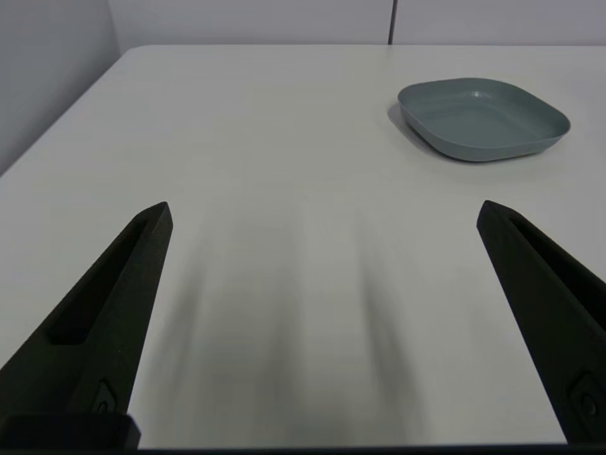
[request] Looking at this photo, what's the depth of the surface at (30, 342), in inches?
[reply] Around 2.8 inches.
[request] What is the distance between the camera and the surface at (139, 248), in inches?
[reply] Looks like 3.8 inches.
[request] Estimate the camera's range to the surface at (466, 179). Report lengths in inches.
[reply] Around 13.0 inches.
